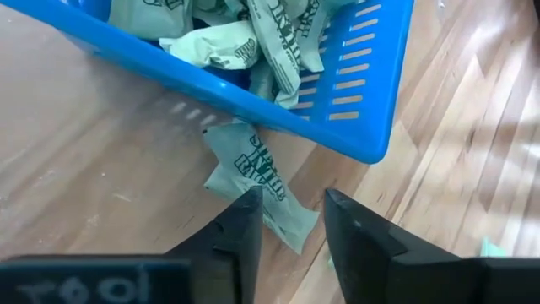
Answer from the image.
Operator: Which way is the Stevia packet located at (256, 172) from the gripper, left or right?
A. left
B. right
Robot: A
